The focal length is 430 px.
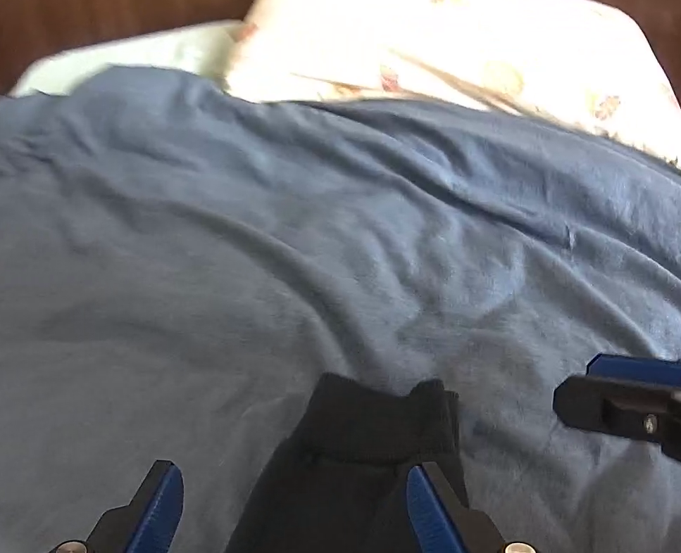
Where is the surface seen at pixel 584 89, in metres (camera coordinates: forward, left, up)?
(0.432, -0.296, 0.239)

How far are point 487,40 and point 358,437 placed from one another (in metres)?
0.476

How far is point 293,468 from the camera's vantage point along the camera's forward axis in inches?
8.66

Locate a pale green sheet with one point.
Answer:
[129,57]

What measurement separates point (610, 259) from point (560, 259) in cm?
5.3

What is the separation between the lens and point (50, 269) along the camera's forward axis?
0.345 meters

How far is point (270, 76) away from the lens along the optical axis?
49.5cm

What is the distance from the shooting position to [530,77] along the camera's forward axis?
0.445m

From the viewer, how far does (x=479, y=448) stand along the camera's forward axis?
9.62 inches

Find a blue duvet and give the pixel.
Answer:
(158, 303)

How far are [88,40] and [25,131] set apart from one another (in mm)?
521

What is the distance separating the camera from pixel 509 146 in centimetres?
39.3

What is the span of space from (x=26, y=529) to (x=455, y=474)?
27.3cm

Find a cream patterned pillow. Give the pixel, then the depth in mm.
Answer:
(460, 36), 460 mm

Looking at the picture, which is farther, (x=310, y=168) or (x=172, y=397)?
(x=310, y=168)

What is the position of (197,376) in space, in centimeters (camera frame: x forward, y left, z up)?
(27.8, 9.7, -6.7)

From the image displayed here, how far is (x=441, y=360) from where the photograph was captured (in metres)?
0.283

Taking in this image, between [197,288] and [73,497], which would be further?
[197,288]

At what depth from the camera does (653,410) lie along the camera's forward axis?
3.75 inches

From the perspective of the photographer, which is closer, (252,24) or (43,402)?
(43,402)
